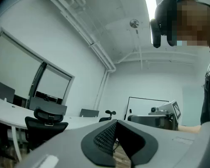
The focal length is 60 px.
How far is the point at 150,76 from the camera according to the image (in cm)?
203.5

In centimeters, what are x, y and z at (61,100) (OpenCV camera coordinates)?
(-125.6, 43.4, 162.4)

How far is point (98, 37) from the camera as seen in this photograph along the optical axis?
2.175m

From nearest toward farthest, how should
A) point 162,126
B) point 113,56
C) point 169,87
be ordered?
point 162,126 < point 169,87 < point 113,56

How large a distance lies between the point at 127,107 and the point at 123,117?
1.396ft

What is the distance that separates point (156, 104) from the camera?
1.354 meters

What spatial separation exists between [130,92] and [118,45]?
193.7 cm

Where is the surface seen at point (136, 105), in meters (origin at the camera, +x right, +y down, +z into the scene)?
(0.937, 0.637, 1.658)

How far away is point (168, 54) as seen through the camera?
1.655m

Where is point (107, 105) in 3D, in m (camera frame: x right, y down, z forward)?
(0.067, 0.828, 2.373)

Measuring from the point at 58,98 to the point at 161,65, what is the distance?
3849 millimetres

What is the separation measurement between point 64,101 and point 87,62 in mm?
1342

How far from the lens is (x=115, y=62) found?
8.572 feet

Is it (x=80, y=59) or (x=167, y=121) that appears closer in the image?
(x=167, y=121)

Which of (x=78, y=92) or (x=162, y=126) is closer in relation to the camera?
(x=162, y=126)

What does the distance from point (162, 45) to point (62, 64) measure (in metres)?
3.244

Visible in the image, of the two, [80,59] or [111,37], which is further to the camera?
[111,37]

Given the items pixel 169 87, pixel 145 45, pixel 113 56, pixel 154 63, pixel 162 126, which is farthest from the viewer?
pixel 113 56

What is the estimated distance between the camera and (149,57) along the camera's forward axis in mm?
1997

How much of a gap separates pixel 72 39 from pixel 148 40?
8.034 ft

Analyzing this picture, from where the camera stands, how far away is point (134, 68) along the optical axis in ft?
8.270

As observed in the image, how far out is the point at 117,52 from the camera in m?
2.729

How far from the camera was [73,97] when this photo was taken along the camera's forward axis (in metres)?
1.668
